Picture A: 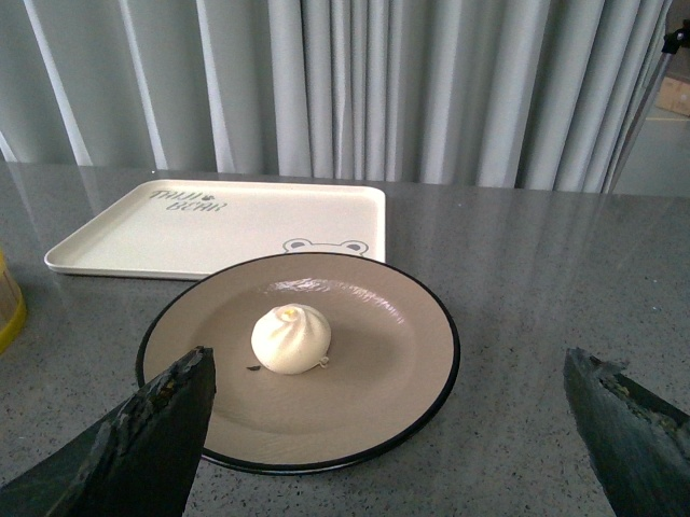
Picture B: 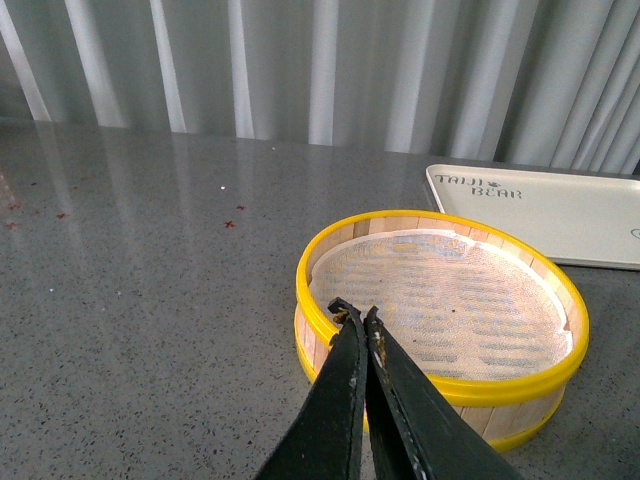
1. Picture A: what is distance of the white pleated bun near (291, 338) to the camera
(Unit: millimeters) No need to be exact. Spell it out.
two hundred ninety-seven millimetres
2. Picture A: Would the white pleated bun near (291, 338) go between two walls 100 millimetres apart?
yes
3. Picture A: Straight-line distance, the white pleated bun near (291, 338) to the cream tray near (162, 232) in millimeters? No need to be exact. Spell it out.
three hundred thirty-two millimetres
